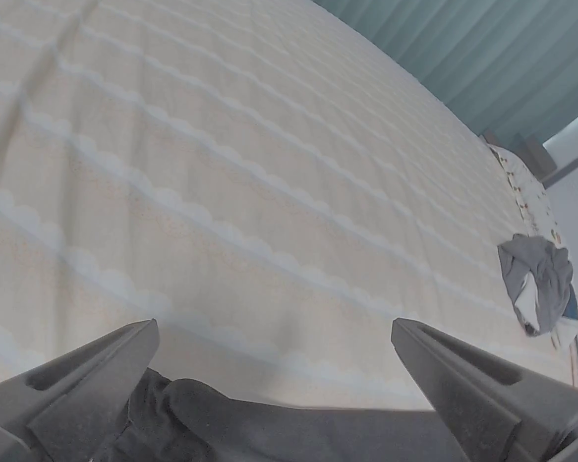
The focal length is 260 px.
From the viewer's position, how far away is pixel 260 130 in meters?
0.279

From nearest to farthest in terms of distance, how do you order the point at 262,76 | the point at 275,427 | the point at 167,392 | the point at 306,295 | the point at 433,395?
the point at 433,395 → the point at 167,392 → the point at 275,427 → the point at 306,295 → the point at 262,76

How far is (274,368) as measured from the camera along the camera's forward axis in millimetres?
183

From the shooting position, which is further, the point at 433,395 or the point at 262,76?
the point at 262,76

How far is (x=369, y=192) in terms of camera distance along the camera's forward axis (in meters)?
0.334

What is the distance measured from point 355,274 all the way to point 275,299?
95mm

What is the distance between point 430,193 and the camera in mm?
435

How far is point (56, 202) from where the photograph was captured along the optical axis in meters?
0.139

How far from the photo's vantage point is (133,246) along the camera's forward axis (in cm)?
16.5

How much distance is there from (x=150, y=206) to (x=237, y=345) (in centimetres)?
12.3

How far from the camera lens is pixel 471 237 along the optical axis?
17.95 inches

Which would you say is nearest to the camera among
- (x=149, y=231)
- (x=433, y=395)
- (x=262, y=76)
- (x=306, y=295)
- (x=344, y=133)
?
(x=433, y=395)

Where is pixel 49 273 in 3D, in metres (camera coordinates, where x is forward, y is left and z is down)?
(0.124, 0.150, 0.031)

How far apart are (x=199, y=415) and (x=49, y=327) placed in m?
0.105

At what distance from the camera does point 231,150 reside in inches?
9.69

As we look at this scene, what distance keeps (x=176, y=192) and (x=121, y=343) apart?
15.1cm

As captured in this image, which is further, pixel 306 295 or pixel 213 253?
pixel 306 295

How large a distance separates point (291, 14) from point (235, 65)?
1.405 ft

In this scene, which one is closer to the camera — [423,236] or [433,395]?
[433,395]

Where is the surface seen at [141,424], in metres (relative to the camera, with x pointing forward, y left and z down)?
(0.115, 0.081, 0.113)

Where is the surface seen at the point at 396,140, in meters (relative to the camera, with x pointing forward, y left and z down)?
(0.463, -0.213, -0.173)

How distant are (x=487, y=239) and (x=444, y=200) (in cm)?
16.8

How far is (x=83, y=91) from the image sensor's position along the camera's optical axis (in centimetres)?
18.0
